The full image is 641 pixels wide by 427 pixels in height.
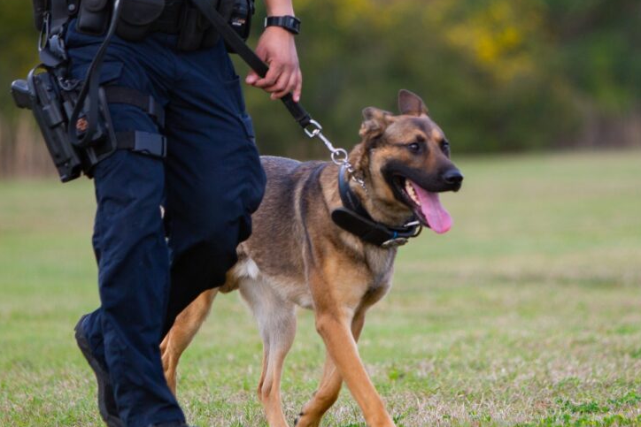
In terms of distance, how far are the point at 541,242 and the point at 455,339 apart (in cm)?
1642

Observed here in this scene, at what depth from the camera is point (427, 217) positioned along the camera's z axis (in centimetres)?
1038

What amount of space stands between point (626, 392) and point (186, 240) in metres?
3.68

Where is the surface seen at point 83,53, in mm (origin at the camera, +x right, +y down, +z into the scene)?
(-888, -601, 8933)

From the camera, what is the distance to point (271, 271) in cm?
1172

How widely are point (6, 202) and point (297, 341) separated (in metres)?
35.4

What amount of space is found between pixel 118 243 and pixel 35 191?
52552mm

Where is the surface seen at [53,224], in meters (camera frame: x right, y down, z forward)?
(-4.99, 0.20, 44.52)

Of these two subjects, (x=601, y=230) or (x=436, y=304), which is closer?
(x=436, y=304)

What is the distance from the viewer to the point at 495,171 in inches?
2827

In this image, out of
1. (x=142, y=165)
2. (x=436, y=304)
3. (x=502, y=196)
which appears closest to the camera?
(x=142, y=165)

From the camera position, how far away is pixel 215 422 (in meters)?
11.4

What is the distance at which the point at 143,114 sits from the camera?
886 centimetres

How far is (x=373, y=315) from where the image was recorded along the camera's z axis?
69.9ft

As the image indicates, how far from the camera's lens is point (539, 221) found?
132ft

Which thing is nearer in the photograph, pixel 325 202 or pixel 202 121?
pixel 202 121

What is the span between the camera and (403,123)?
10.9m

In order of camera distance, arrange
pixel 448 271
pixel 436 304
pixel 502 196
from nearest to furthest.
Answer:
pixel 436 304
pixel 448 271
pixel 502 196

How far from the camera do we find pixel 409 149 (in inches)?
418

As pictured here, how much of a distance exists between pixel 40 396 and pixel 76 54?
14.9 feet

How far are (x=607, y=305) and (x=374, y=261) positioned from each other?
10.4 metres

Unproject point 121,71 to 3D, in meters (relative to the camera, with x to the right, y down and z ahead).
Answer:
(-0.74, -0.53, 8.85)

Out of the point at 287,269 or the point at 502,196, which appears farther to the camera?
the point at 502,196
